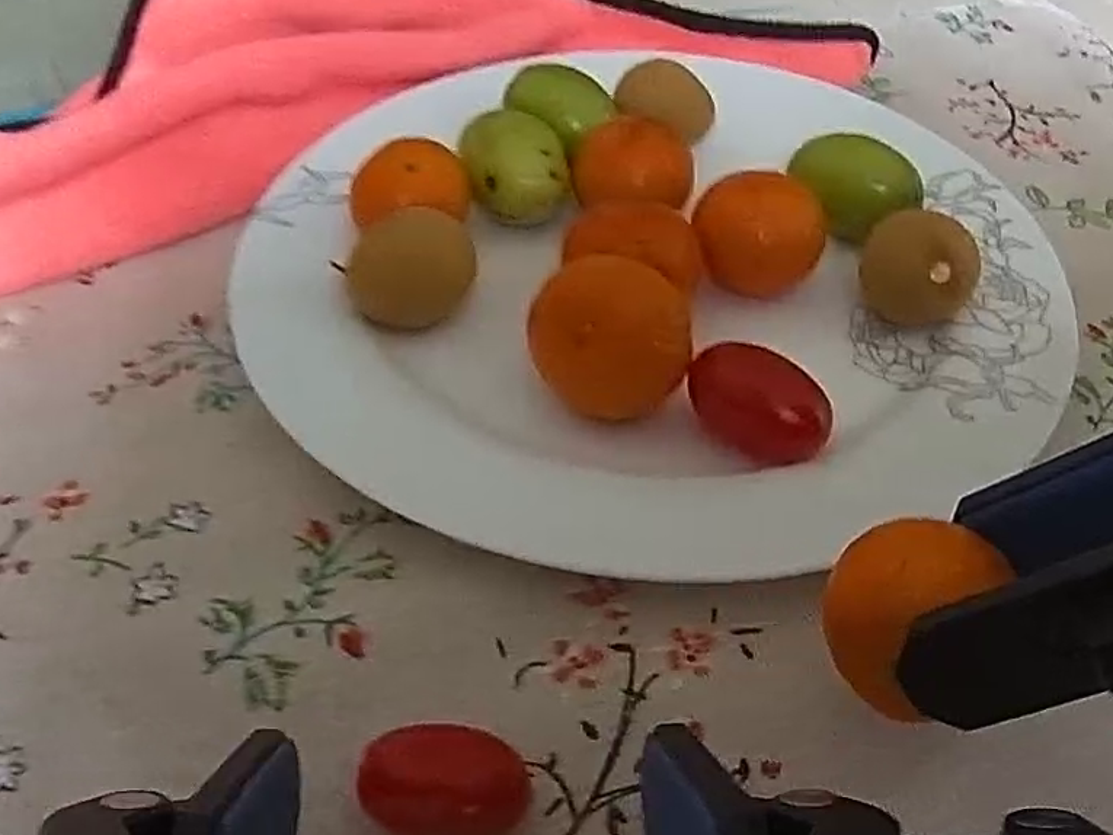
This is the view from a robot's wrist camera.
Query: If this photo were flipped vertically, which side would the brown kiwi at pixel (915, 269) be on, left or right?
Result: Right.
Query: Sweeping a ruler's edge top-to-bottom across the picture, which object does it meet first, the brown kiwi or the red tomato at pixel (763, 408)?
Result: The brown kiwi.
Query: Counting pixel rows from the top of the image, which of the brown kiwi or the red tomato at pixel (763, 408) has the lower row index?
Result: The brown kiwi.
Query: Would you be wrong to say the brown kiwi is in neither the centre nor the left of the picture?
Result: No.
